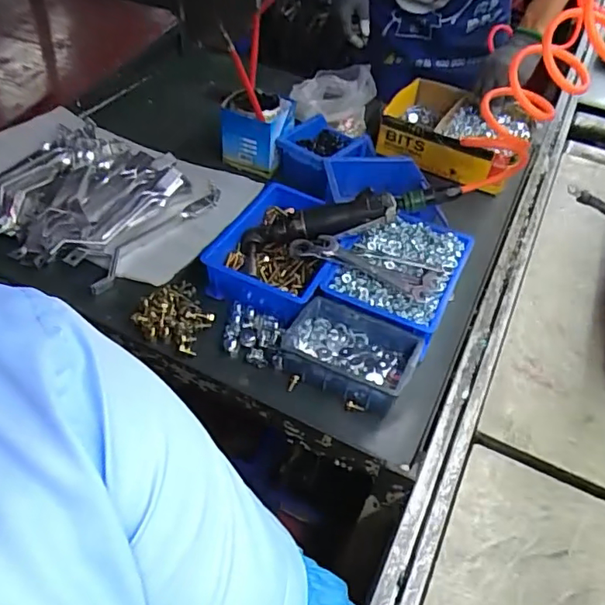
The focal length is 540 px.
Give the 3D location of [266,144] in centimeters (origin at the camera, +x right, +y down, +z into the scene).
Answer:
(-5.8, -25.3, 86.5)

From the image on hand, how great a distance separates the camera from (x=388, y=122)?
3.123ft

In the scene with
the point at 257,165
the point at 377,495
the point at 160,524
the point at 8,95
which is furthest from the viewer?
the point at 8,95

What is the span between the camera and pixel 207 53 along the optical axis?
1253 millimetres

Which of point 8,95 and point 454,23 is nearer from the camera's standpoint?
point 454,23

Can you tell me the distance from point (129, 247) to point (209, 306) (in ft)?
0.51

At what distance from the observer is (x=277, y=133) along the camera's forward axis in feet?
2.90

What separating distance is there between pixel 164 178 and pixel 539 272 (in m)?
0.59

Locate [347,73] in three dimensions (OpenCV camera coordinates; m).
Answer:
(0.089, -0.456, 1.075)

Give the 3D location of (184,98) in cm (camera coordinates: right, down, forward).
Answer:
(-23.1, -40.2, 106.3)

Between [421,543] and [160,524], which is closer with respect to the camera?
[160,524]

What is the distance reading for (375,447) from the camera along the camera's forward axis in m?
0.58

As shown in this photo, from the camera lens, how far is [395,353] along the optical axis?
2.111ft

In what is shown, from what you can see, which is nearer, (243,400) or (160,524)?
(160,524)

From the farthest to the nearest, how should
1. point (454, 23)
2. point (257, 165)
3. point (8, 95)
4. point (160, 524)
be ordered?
point (8, 95), point (454, 23), point (257, 165), point (160, 524)

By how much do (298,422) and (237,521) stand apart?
1.067 ft

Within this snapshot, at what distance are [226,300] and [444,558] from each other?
391 millimetres

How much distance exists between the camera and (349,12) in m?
1.20

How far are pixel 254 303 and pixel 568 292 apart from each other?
471 mm

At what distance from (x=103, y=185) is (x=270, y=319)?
14.40 inches

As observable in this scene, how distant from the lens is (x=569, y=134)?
4.001 feet

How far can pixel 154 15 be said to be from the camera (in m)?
1.96

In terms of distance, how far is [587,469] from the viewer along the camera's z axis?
595mm
